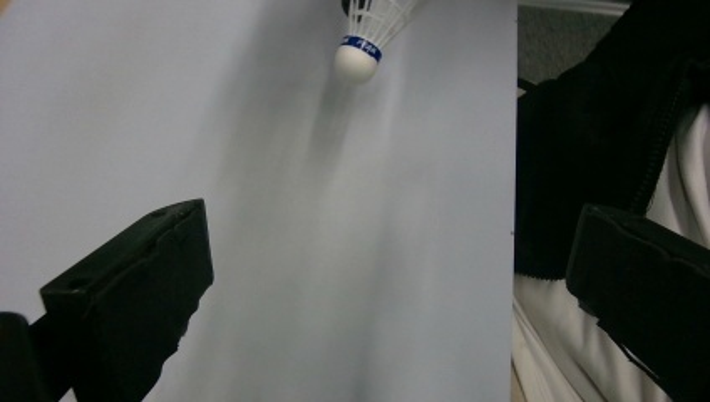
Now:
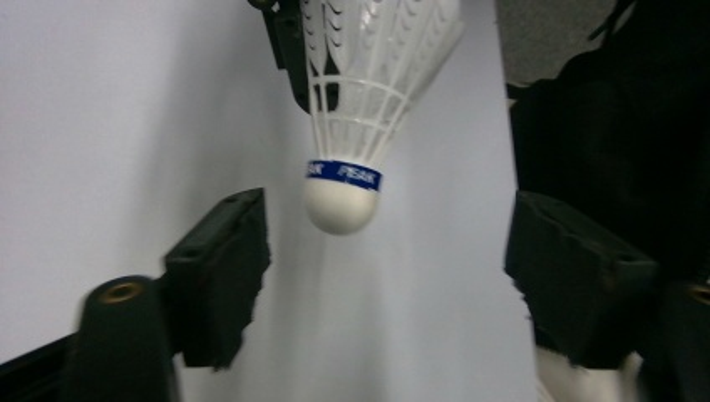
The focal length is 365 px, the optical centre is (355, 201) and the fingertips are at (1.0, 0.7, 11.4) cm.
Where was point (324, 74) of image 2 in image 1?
out of view
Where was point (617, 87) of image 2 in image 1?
[602, 69]
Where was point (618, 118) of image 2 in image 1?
[599, 90]
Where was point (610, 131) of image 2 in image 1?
[591, 99]
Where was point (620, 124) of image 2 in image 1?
[600, 94]
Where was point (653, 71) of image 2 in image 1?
[632, 57]
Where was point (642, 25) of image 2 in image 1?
[630, 20]
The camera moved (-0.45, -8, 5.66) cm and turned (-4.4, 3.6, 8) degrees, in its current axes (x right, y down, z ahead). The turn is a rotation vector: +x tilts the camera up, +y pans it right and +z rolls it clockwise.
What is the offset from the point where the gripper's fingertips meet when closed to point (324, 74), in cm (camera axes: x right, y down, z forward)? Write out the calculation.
In image 1: out of view, so can't triangulate
Depth ≈ 12.6 cm
Right of the camera = (x − centre x) × depth ÷ focal length = (324 − 355) × 12.6 ÷ 365 = -1.1 cm
Down from the camera = (y − centre y) × depth ÷ focal length = (74 − 201) × 12.6 ÷ 365 = -4.4 cm
From the fingertips = (right, down, depth) − fingertips = (-1.1, -4.4, 12.6) − (1.0, 0.7, 11.4) = (-2.1, -5.1, 1.2) cm
Between the fingers? no
